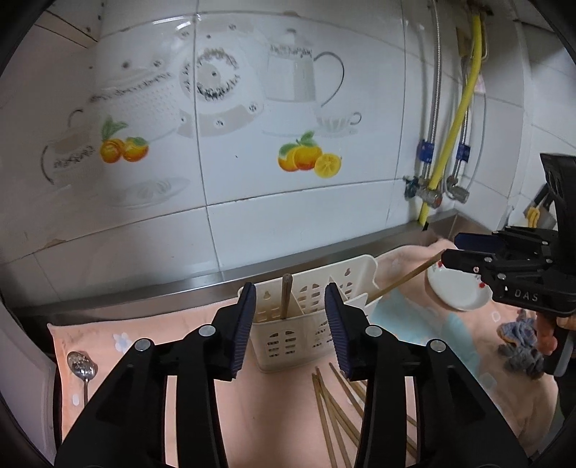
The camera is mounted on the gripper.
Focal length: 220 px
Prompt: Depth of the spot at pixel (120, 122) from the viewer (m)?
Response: Around 0.170 m.

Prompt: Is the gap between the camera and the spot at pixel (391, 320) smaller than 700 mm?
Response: Yes.

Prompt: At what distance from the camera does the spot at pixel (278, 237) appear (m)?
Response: Around 0.338 m.

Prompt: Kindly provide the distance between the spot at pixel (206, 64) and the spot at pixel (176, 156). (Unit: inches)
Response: Around 4.5 in.

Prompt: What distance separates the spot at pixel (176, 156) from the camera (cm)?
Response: Around 22.2 cm.

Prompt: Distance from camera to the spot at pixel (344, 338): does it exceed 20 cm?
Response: No.

